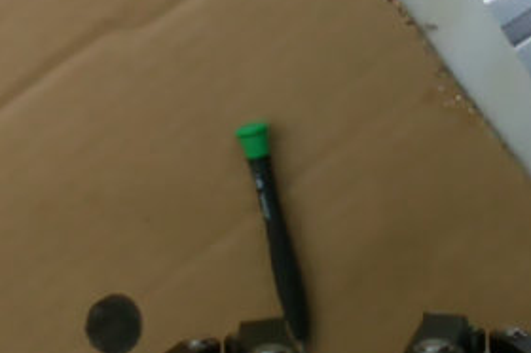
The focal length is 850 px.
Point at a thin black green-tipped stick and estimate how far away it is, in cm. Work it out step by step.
Location: (255, 131)
Opposite edges: (249, 123), (306, 340)
Span in the image = √((306 - 249)² + (340 - 123)²) = 224 px
True span ≈ 8.4 cm
Distance from the camera = focal length · true span / span in the image = 850 · 8.4 / 224 = 31.9 cm
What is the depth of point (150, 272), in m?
0.32
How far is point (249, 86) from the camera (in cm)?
31.5
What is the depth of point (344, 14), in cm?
31.5
